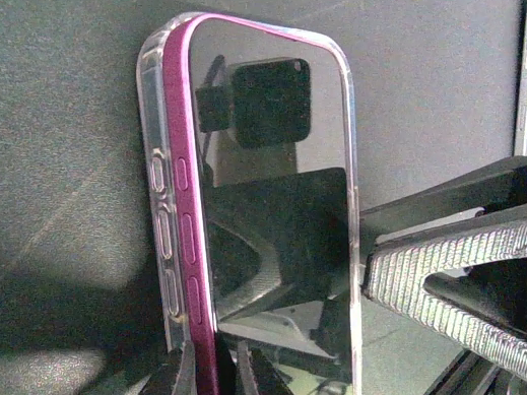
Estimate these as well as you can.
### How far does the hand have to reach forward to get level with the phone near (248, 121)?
0.9 inches

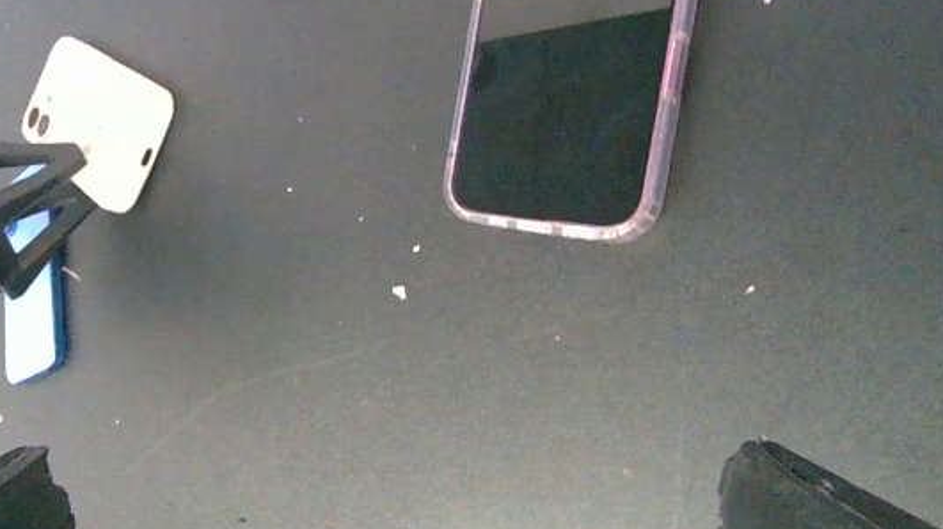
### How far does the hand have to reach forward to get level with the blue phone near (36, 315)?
12.1 inches

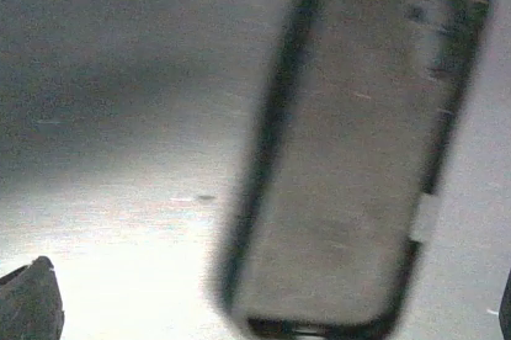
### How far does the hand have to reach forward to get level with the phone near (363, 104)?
3.7 inches

